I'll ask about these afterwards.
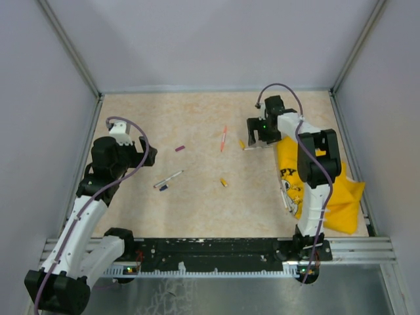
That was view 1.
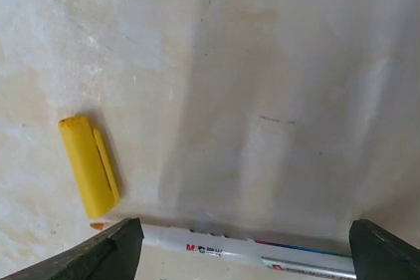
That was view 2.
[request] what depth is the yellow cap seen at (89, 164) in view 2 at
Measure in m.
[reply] Roughly 0.153 m.
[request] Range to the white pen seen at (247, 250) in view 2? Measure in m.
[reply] Roughly 0.160 m.
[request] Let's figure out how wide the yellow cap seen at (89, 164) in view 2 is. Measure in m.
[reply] Roughly 0.015 m.
